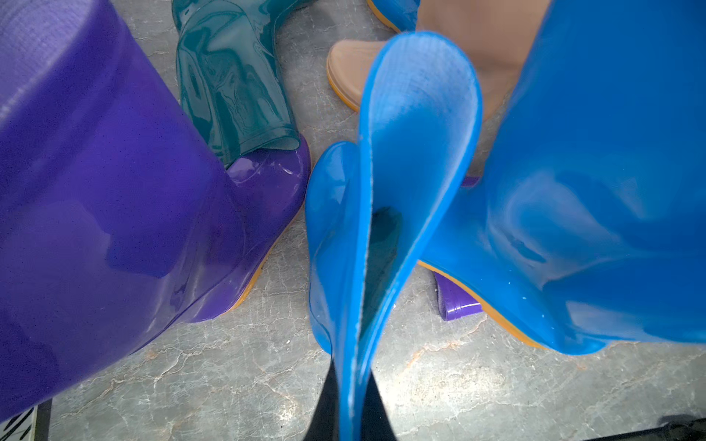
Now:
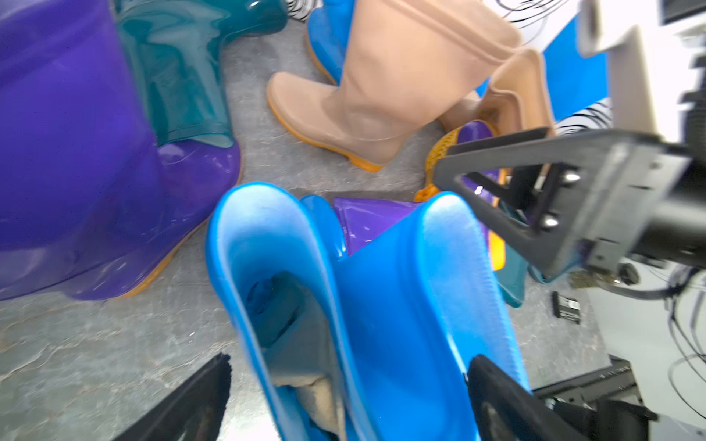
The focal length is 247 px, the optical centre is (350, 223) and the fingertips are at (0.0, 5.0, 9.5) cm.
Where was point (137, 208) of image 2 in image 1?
[225, 229]
